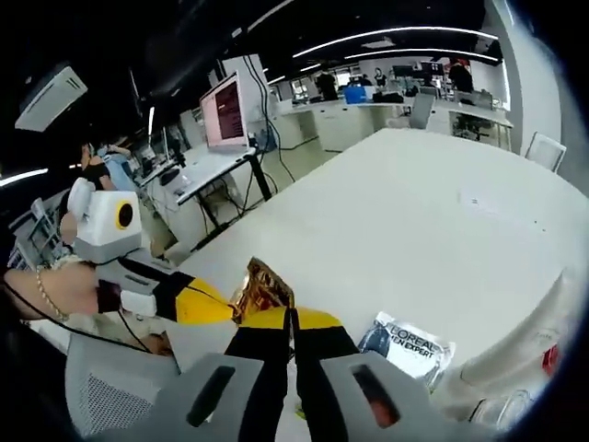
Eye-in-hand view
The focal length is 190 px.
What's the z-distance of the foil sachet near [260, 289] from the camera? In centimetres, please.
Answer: Approximately 14.3 cm
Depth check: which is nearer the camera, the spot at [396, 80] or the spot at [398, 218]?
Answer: The spot at [398, 218]
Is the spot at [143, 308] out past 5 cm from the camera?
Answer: Yep
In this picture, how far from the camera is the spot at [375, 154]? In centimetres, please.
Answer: Approximately 61.9 cm
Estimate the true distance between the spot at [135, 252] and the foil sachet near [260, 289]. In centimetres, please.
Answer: Approximately 14.9 cm
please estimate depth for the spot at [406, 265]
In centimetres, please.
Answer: Approximately 25.3 cm
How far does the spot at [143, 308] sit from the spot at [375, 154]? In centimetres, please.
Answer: Approximately 72.4 cm
